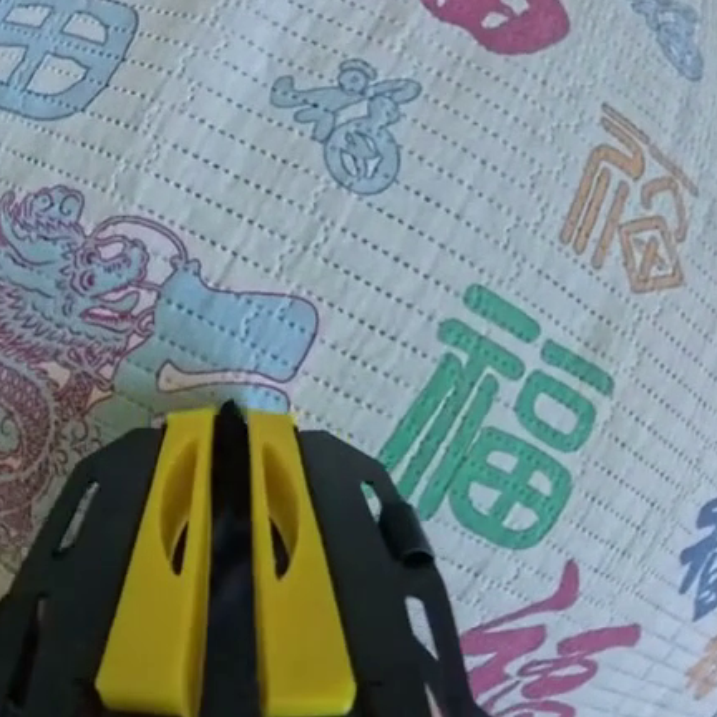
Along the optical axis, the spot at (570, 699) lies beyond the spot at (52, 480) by 2 inches.
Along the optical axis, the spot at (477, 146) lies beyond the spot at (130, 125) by 1 inch.
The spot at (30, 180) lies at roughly 5 inches from the camera.
